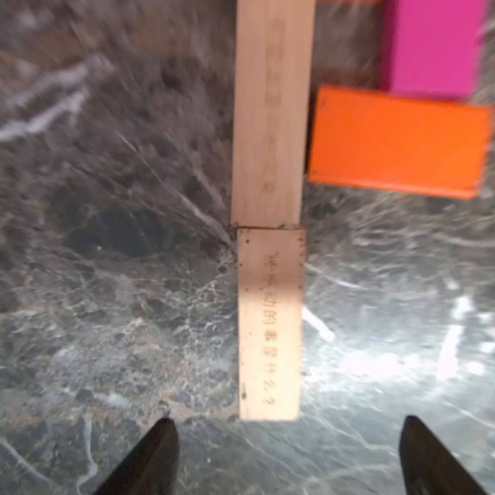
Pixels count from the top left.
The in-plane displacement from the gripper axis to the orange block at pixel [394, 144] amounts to 4 cm to the right and 6 cm up.
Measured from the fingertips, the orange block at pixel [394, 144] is 9 cm away.
